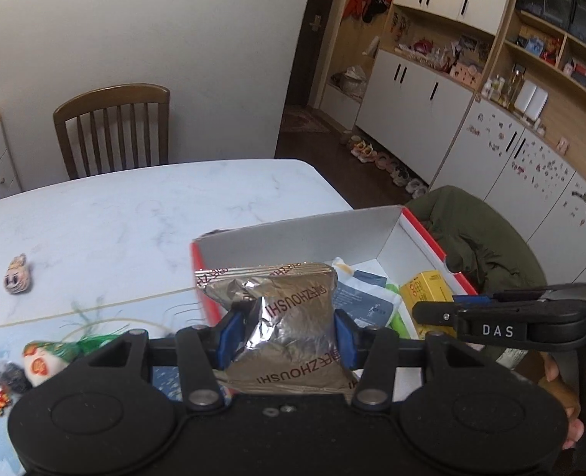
**Question:** Distance to point (414, 143) exceeds distance to the silver foil snack pouch located at (291, 324) by how much (inches)? Answer in JSON.
**Answer:** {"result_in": 73.5}

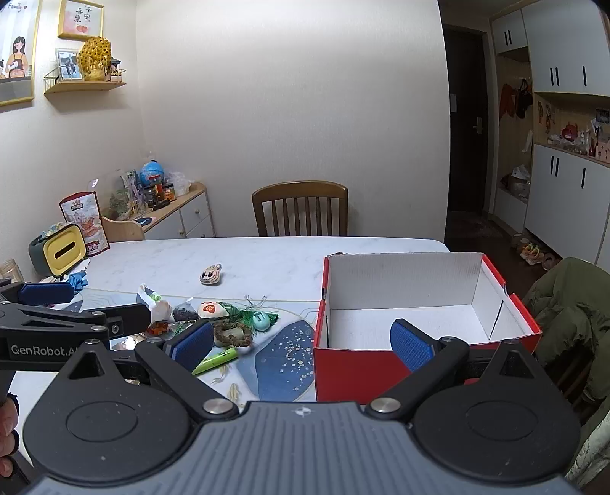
**Question:** Distance to the box located at (419, 305) exceeds distance to the marker located at (215, 360) by how much (inches)? Answer in JSON.
**Answer:** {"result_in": 3.3}

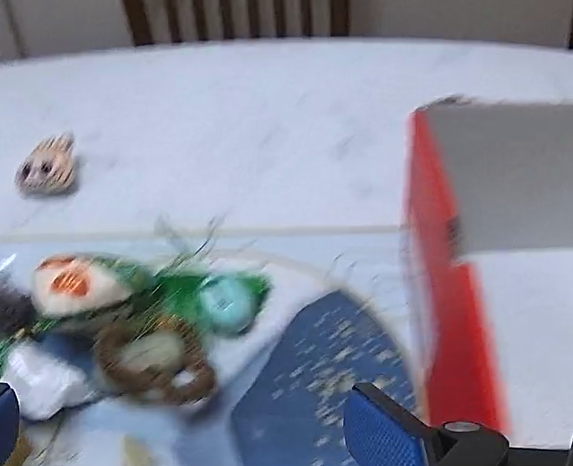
**Question:** Distance to point (207, 77) exceeds distance to point (130, 300) by how much (inches)? Answer in JSON.
**Answer:** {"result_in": 9.7}

